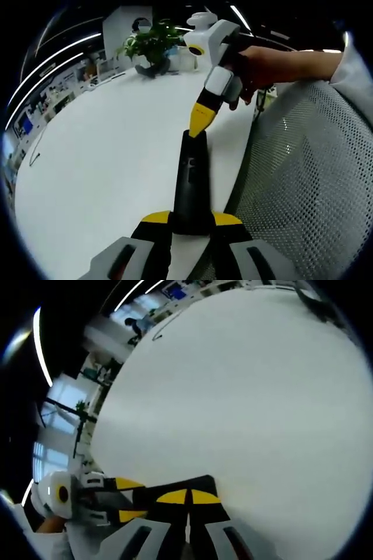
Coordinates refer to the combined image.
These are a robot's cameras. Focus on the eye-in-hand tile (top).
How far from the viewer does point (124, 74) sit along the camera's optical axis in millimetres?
685

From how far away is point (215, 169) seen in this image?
0.16 metres

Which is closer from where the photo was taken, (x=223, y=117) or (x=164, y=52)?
(x=223, y=117)

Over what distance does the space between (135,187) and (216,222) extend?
11.1 cm

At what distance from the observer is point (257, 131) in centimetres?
20.0

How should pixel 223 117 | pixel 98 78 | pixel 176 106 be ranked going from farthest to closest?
pixel 98 78
pixel 176 106
pixel 223 117

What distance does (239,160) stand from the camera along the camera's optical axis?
16.8 cm

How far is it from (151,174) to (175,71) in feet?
1.86

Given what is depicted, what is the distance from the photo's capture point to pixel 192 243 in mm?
99

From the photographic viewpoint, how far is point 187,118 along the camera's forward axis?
24.2 cm

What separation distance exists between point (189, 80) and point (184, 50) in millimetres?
200

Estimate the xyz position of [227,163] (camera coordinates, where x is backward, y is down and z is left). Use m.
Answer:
(-0.165, 0.020, -0.048)

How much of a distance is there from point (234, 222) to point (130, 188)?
5.18 inches

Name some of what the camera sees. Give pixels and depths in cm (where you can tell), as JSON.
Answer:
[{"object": "chair", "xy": [309, 175]}, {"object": "thin dark cable", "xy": [37, 154]}, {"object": "potted plant", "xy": [152, 46], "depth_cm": 42.7}, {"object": "white table", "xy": [105, 158], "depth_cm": 17.9}, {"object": "black remote control", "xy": [193, 184], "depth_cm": 11.8}]

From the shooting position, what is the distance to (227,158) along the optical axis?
0.17 m

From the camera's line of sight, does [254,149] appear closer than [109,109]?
Yes

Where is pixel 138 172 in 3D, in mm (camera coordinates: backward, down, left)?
(-161, 32, 77)

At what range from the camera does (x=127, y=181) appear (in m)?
0.15
